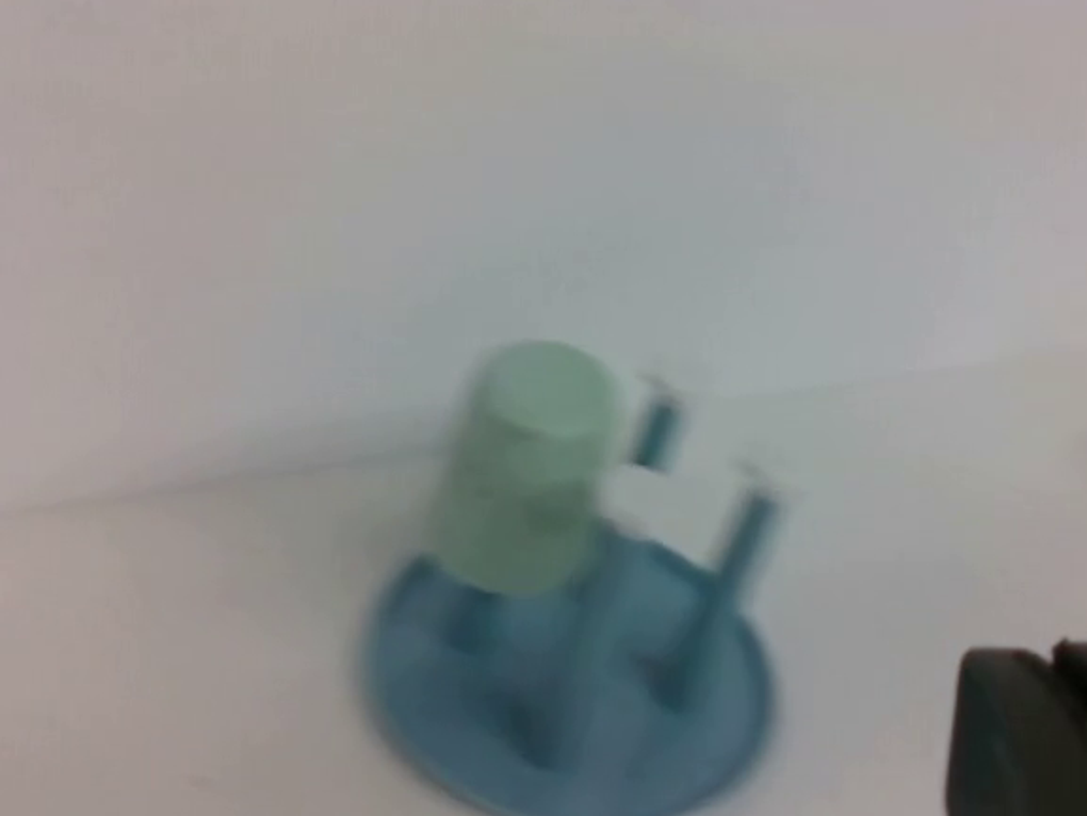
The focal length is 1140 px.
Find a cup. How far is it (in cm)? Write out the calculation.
Position in the image: (530, 470)
Opposite edges: (489, 590), (574, 348)
Span in pixels = sqrt((574 - 489)**2 + (590 - 348)**2) = 256 px
Real span ~ 10.5 cm
Distance from the camera = focal length * real span / span in pixels = 1140 * 10.5 / 256 = 46.8 cm
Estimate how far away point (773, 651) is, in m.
0.539
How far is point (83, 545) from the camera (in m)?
0.515
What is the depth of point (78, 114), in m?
0.419
